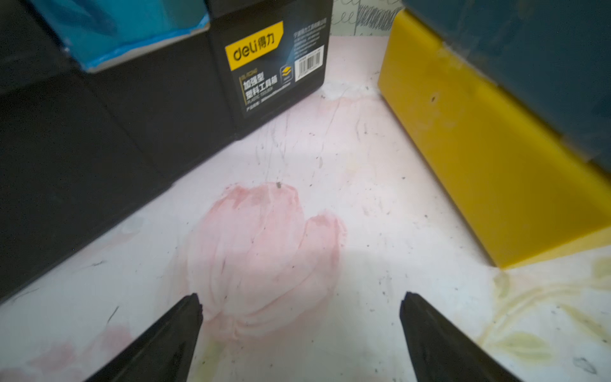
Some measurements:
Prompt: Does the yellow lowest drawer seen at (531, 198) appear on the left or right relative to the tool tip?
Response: right

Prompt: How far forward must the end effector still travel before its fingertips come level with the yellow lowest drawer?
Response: 37 mm

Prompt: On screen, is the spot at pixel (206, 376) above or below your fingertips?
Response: below

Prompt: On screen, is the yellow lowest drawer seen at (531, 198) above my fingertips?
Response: yes

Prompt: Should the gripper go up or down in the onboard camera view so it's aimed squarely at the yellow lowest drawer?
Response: up

